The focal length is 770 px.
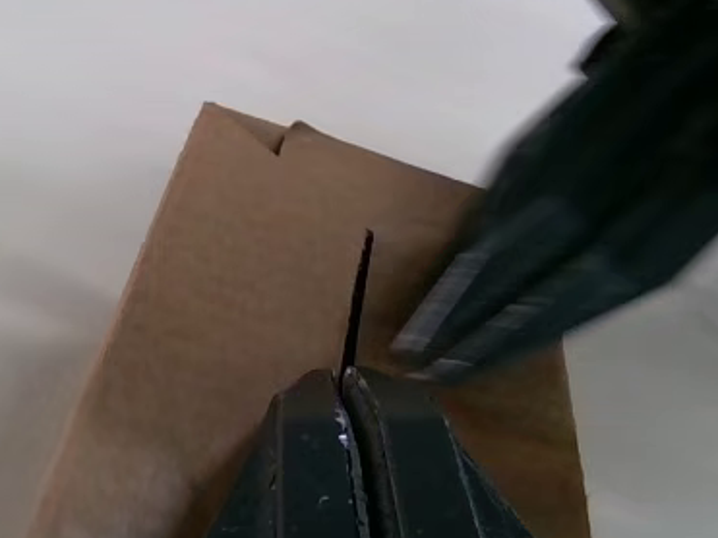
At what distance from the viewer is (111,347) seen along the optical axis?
0.308 ft

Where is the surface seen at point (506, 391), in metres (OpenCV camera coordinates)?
(0.022, 0.019, 0.116)

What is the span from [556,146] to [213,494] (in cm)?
6.9

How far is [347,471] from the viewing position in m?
0.07

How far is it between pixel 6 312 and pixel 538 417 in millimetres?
116

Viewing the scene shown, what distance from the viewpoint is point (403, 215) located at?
133mm

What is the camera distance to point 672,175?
11.9cm

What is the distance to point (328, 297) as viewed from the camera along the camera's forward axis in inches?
4.49

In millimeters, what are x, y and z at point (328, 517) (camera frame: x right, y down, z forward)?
(-3, 21, 62)

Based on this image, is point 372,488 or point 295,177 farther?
point 295,177

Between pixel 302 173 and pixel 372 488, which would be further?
pixel 302 173

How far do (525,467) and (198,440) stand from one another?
45mm

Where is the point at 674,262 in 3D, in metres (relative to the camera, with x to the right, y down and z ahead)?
(0.046, -0.001, 0.117)

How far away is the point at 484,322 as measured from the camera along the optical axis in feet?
0.38

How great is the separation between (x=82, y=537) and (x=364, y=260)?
0.06 m

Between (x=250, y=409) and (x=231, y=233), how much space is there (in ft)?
0.10

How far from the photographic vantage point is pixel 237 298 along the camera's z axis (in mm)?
107

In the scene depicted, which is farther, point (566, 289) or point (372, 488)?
point (566, 289)

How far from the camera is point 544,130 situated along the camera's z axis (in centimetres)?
11.6

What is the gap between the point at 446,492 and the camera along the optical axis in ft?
0.22

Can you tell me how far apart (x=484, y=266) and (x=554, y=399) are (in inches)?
0.94
